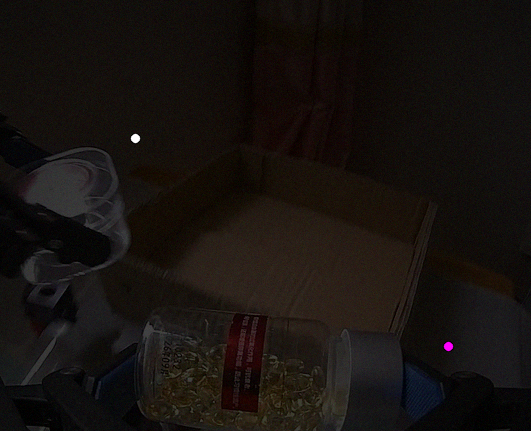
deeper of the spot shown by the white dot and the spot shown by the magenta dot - The spot shown by the white dot.
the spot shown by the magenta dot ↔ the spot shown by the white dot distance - 57 cm.
